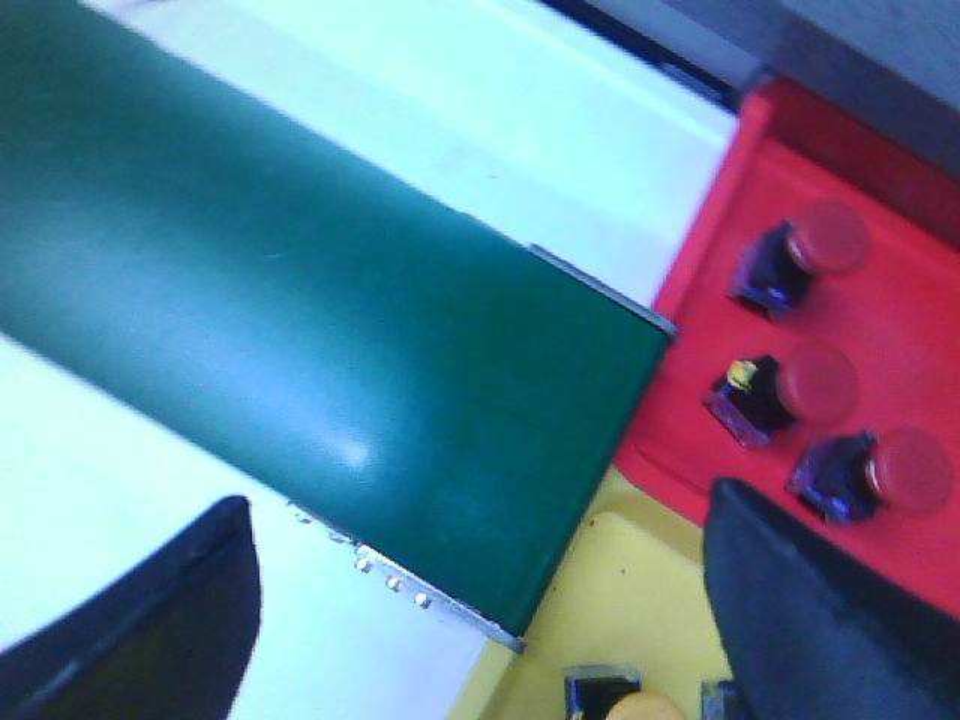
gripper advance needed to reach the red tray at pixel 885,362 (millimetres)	307
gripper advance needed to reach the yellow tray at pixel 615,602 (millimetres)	212
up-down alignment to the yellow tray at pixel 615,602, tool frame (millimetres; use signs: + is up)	-187
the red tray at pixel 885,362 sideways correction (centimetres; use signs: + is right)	+23.4
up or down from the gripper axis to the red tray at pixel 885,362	down
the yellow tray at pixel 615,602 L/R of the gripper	right
